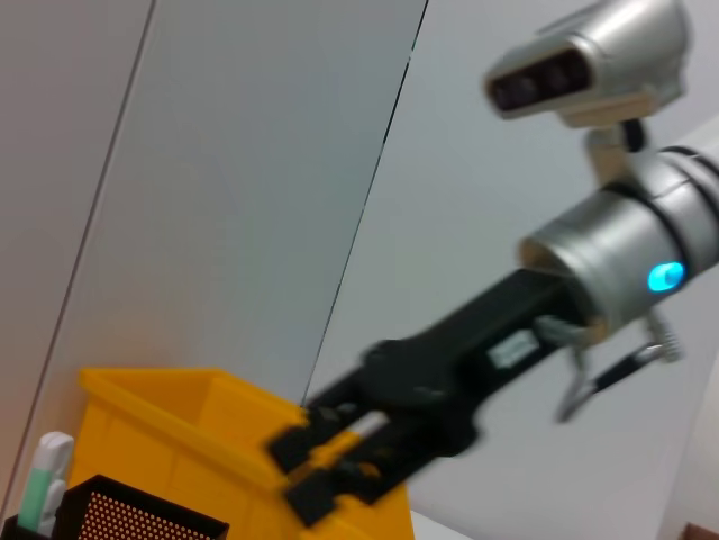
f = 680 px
### Distance of the point at (665, 452) from the lens (inches)? Round it. Answer in a sentence.
I'd estimate 28 in.

### Distance of the point at (45, 483) from the lens (inches)? Round it. Answer in a sentence.
I'd estimate 11 in.

### Distance of the point at (342, 280) from the lens (inches)? Round it. Answer in a sentence.
I'd estimate 33 in.

### Distance of the point at (146, 186) from the lens (inches)? Round it. Answer in a sentence.
I'd estimate 19 in.

### Distance of the point at (601, 361) from the lens (inches)? Round it. Answer in a sentence.
I'd estimate 28 in.

### Distance of the point at (105, 270) from the lens (inches)? Round it. Answer in a sentence.
I'd estimate 18 in.

### What depth does the camera see the point at (247, 185) at (inches)? Round it. Tell me briefly.
Roughly 23 in.

